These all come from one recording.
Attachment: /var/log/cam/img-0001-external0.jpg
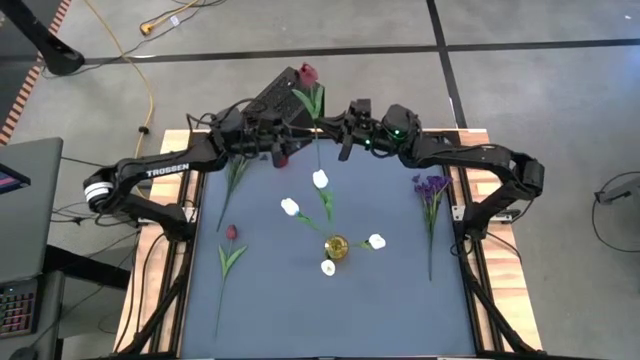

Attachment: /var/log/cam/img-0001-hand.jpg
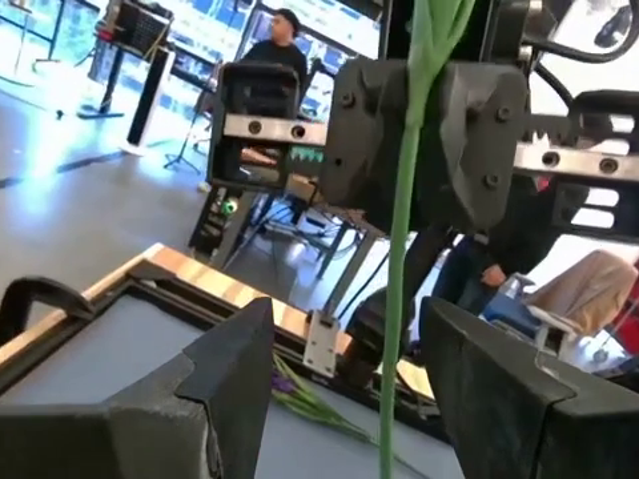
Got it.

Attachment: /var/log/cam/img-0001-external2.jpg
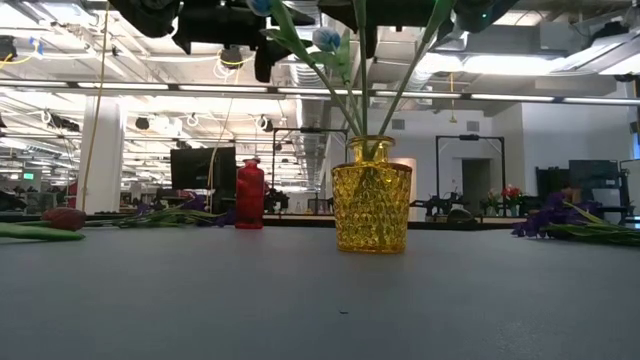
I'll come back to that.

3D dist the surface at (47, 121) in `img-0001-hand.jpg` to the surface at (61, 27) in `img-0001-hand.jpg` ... 140 cm.
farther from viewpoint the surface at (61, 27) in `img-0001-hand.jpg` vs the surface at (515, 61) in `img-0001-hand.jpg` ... The surface at (61, 27) in `img-0001-hand.jpg`.
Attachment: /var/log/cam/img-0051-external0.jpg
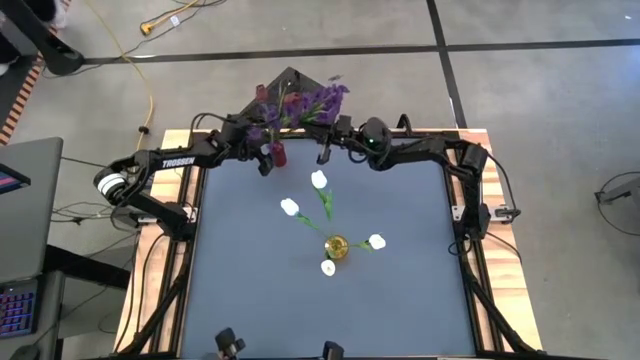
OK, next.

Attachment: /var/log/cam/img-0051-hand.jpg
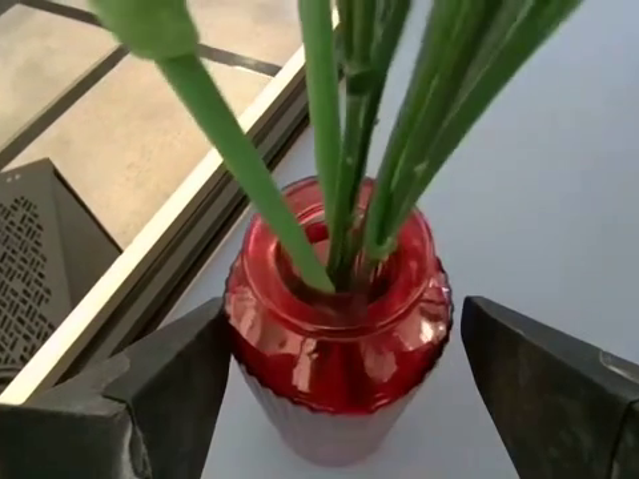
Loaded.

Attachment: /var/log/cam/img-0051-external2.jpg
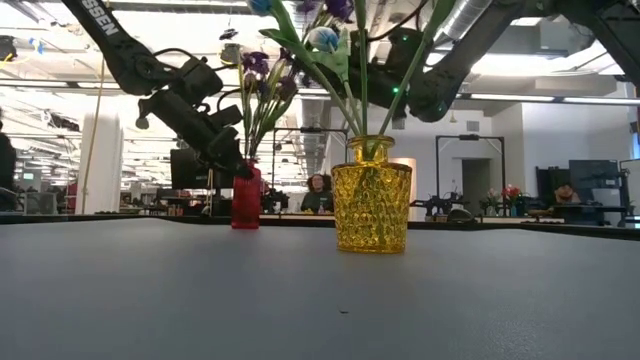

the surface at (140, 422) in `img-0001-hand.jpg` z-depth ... 4 cm.
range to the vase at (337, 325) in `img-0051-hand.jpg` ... 8 cm.
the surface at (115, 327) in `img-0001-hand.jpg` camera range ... 55 cm.
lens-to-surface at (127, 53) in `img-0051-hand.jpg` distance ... 175 cm.
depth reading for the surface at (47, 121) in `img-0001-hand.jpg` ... 353 cm.
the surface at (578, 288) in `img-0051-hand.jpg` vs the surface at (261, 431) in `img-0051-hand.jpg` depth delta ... 3 cm.
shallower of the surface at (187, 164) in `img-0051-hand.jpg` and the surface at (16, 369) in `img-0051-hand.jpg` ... The surface at (16, 369) in `img-0051-hand.jpg`.
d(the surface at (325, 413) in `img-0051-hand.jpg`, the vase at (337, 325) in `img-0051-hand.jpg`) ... 2 cm.
